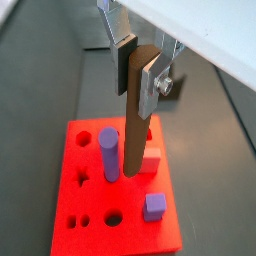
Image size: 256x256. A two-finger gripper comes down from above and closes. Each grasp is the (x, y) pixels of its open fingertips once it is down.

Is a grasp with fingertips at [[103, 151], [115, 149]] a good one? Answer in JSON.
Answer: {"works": false, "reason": "too_narrow"}

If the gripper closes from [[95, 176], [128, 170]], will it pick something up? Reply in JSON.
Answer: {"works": false, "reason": "misses"}

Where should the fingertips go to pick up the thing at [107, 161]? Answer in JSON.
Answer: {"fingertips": [[94, 153], [124, 147]]}

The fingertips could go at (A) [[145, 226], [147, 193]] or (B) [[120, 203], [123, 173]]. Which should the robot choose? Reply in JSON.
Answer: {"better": "A", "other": "misses"}

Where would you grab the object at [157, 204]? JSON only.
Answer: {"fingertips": [[151, 193], [155, 226]]}

